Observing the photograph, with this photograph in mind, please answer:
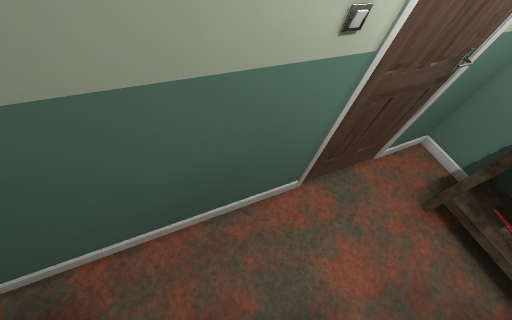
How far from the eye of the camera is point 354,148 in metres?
1.80

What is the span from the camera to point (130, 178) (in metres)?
0.97

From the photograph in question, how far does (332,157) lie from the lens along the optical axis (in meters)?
1.78

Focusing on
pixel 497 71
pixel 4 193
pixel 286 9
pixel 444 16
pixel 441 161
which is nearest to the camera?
pixel 286 9

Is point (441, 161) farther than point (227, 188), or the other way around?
point (441, 161)

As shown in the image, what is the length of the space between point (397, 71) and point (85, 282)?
6.504ft

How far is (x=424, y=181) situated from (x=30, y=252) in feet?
8.94

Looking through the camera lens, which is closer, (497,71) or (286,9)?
(286,9)

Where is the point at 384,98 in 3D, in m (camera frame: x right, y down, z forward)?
(0.713, -0.341, 1.353)

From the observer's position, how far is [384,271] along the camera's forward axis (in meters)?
1.65

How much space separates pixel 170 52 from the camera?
627mm

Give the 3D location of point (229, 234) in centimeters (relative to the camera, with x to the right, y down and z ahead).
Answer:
(-17.6, 49.6, 162.4)

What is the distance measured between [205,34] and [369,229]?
1740 millimetres

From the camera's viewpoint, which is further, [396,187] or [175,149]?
[396,187]

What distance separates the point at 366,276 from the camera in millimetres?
1609

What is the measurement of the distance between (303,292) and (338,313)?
9.13 inches

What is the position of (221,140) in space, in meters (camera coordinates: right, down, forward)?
(-0.145, -0.082, 1.024)

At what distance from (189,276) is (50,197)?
0.87 meters

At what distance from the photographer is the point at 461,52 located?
1318mm

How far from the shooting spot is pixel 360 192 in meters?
1.98

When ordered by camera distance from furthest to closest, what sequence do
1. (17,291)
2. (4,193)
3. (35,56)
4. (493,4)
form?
(17,291) > (493,4) > (4,193) > (35,56)

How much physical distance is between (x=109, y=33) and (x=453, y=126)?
2.61 m

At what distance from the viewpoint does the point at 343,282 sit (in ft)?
5.13
